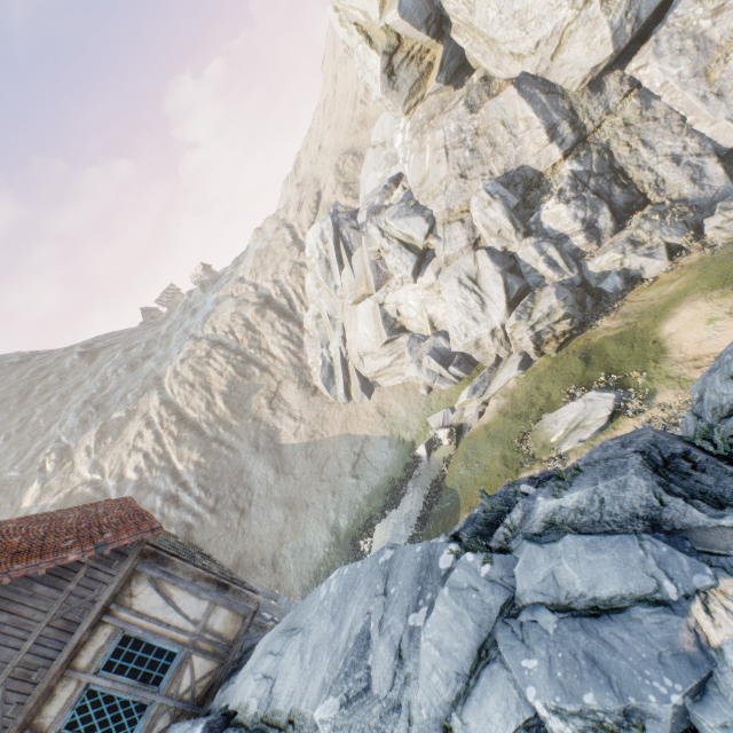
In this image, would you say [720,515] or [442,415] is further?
[442,415]

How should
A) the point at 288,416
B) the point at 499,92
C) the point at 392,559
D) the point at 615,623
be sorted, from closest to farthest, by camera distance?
the point at 615,623 < the point at 392,559 < the point at 499,92 < the point at 288,416

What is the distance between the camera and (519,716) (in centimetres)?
369

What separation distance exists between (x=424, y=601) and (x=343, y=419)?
24907 mm

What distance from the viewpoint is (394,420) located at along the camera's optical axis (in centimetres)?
2634

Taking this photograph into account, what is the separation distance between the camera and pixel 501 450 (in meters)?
17.1

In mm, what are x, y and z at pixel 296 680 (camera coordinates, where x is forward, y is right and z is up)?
(6152, -1182, -5278)

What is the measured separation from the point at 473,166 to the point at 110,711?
89.0 feet

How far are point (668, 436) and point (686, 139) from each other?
20086 mm

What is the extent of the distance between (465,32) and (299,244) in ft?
104

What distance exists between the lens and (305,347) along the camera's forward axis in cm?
3769

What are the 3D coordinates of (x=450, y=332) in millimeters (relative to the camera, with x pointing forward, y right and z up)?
(23547, 5408, 2171)

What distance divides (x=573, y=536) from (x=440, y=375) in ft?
67.7

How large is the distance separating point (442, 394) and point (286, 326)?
2170cm

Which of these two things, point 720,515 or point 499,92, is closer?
point 720,515

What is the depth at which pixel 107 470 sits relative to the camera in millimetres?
41625

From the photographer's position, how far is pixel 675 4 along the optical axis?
53.1ft

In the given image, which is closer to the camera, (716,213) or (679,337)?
(679,337)

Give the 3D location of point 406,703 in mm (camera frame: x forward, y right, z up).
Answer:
(4648, 501, -4278)

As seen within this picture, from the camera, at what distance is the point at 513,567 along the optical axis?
4652mm

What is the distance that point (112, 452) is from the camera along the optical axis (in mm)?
43625

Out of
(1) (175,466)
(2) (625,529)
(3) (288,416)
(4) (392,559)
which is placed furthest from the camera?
(1) (175,466)

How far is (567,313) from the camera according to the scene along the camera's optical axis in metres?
17.9
